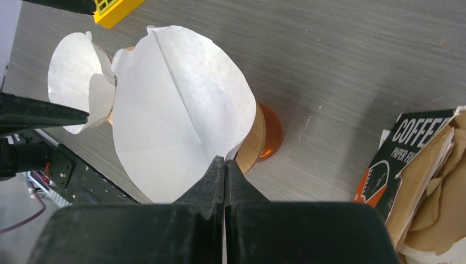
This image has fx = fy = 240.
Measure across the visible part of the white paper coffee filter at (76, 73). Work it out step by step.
True span ≈ 10.2 cm
Edges: (61, 42), (100, 121)
Apparent span = √((100 − 61)² + (121 − 42)²) = 88 px
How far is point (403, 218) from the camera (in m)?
0.181
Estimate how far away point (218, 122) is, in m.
0.154
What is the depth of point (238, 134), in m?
0.147
